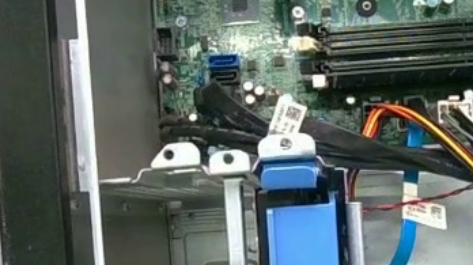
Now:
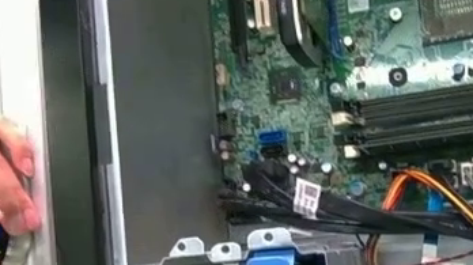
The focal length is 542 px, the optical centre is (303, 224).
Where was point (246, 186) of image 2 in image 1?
[193, 116]
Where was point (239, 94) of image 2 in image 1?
[184, 10]
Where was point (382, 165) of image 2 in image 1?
[350, 99]
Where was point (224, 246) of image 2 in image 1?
[227, 155]
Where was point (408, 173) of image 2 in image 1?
[385, 107]
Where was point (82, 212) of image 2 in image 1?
[35, 99]
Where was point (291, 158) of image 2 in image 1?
[247, 86]
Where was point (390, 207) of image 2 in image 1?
[370, 140]
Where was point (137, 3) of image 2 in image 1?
out of view
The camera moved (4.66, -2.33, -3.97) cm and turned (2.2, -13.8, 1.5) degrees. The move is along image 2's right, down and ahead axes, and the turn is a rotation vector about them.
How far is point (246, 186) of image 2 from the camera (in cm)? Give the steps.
Same point in image 1: (193, 116)
Lens distortion: small
Corrected for the turn = (193, 116) rotated by (-2.2, 13.8, -1.5) degrees = (323, 141)
Shift in x = 323 - 246 = 77 px
Pixels from centre = 323 - 303 = 20 px
Depth = (focal length * move right - pixels from centre * move ahead) / shift = (542 * 4.66 - 20 * (-3.97)) / 77 = (2525.72 - (-79.4)) / 77 = 2605.12 / 77 = 33.8 cm
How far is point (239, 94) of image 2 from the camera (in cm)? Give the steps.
Same point in image 1: (184, 10)
Lens distortion: small
Corrected for the turn = (184, 10) rotated by (-2.2, 13.8, -1.5) degrees = (312, 40)
Shift in x = 312 - 239 = 73 px
Pixels from centre = 312 - 303 = 9 px
Depth = (focal length * move right - pixels from centre * move ahead) / shift = (542 * 4.66 - 9 * (-3.97)) / 73 = (2525.72 - (-35.73)) / 73 = 2561.45 / 73 = 35.1 cm
